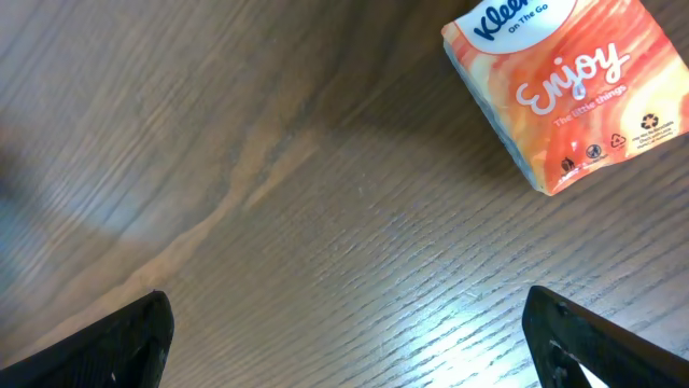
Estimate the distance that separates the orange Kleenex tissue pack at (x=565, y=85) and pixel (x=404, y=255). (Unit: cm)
9.7 cm
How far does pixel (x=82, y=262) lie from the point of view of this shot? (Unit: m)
0.262 m
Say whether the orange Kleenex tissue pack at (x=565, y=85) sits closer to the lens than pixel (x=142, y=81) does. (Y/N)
Y
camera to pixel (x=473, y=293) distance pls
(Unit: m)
0.160 m
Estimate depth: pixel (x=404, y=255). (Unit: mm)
171 mm
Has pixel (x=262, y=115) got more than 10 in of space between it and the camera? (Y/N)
N
